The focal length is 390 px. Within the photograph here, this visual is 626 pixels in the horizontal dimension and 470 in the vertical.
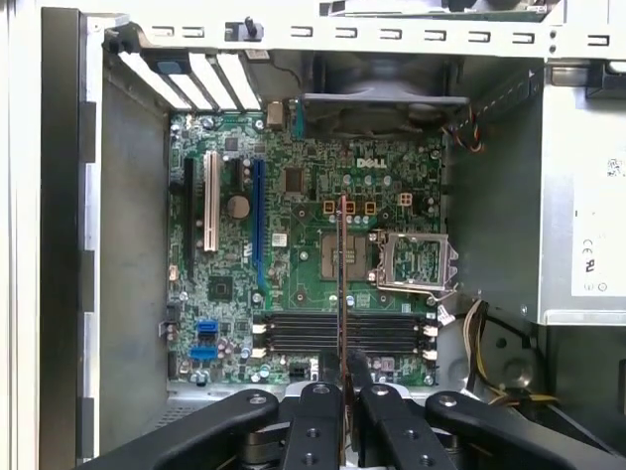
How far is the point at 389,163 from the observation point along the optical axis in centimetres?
35.2

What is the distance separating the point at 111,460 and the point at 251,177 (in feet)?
0.949

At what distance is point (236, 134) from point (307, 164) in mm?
69

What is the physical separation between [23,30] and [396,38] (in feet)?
1.191

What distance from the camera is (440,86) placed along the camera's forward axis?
217 mm

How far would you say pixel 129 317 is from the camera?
289mm

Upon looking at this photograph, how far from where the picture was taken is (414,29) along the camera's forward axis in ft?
0.637

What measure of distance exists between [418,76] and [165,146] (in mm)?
234

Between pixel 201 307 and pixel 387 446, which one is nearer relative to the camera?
pixel 387 446

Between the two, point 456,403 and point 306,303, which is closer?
point 456,403

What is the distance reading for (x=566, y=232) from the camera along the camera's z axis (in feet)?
0.693

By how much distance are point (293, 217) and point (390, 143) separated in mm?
109

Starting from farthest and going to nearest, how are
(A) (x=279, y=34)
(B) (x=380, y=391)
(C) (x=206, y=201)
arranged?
1. (C) (x=206, y=201)
2. (A) (x=279, y=34)
3. (B) (x=380, y=391)

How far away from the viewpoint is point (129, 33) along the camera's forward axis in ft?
0.700

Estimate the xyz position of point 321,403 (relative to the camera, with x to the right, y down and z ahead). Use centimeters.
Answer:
(0.2, 4.7, 10.8)

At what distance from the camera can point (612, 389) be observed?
27.4 cm

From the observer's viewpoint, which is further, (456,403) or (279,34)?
(279,34)

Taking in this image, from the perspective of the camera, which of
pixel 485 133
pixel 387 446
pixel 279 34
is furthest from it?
pixel 485 133

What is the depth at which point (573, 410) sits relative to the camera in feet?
1.033

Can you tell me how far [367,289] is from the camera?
13.91 inches

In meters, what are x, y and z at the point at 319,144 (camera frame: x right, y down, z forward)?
(0.006, -0.081, 0.352)

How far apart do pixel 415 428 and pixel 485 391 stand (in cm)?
29.9

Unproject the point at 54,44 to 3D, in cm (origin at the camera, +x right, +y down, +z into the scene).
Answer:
(-12.9, -9.5, 19.5)
